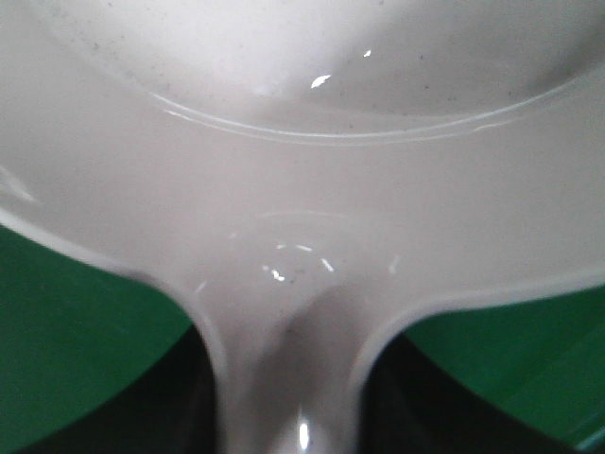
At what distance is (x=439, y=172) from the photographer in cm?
11.5

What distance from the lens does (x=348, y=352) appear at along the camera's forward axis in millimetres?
93

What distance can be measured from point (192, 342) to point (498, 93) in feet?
0.326

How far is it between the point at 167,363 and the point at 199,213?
0.118 feet

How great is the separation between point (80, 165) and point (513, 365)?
15.8 cm

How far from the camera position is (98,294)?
19.2 cm

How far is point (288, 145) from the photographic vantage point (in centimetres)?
12.9

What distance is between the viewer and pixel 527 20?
0.119 meters

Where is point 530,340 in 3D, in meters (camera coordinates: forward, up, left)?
(0.165, -0.048, -0.085)

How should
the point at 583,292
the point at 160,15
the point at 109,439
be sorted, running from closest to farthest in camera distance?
the point at 109,439, the point at 160,15, the point at 583,292

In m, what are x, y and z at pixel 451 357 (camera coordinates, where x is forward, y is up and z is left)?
(0.173, -0.056, -0.060)

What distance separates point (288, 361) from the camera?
9.3 cm

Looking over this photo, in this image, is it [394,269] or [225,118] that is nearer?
[394,269]

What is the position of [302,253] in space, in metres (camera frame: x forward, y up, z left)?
(0.107, -0.011, -0.003)

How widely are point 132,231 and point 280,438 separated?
2.05 inches

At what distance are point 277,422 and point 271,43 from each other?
8.8 centimetres

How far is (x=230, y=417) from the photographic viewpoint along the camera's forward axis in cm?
8.8

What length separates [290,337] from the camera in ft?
0.310

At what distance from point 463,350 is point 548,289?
0.037 metres

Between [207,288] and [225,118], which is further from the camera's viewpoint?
[225,118]

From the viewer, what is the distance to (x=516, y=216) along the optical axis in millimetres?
101

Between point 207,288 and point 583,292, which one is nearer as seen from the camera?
point 207,288

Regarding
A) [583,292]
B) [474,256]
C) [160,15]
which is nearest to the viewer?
[474,256]
